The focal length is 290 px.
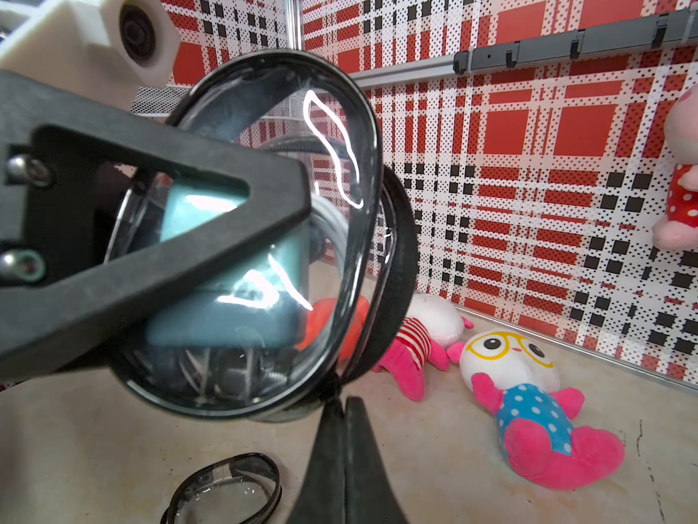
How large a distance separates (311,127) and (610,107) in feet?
1.869

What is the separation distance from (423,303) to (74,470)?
0.515 meters

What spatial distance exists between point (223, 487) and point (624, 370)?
0.634 meters

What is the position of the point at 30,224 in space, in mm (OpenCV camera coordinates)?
(-74, -8, 66)

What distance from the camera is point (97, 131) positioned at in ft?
0.229

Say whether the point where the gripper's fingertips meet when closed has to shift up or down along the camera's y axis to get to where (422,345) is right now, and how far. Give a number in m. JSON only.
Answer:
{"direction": "down", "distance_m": 0.066}

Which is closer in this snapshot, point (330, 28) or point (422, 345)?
point (422, 345)

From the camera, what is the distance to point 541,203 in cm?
54.7

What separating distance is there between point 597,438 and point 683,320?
33.8 centimetres

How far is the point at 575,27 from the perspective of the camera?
1.436ft

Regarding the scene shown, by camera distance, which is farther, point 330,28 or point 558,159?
point 330,28

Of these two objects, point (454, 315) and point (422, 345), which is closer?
point (422, 345)

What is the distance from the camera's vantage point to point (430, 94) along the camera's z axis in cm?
60.2

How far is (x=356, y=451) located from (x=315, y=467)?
1.1 centimetres

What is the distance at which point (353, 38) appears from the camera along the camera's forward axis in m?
0.667

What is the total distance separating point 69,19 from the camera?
10.2 cm

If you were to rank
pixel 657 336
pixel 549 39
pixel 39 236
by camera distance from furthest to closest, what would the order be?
1. pixel 657 336
2. pixel 549 39
3. pixel 39 236

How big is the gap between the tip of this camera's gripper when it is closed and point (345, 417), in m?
0.012

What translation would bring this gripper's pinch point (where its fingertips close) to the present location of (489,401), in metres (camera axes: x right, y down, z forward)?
(0.174, 0.109, 0.271)

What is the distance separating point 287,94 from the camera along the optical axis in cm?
8.9

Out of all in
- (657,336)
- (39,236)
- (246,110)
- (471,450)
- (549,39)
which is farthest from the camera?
(657,336)

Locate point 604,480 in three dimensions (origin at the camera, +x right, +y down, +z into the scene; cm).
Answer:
(28.3, 22.6, 33.6)

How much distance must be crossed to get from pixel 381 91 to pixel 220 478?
0.715 m

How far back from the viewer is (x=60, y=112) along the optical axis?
0.069 metres

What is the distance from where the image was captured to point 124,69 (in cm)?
11.5

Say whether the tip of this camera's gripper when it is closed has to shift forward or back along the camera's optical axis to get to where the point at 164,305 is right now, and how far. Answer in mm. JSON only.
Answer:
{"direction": "back", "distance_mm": 19}

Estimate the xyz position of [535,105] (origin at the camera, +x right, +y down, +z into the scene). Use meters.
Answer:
(0.315, -0.248, 0.502)
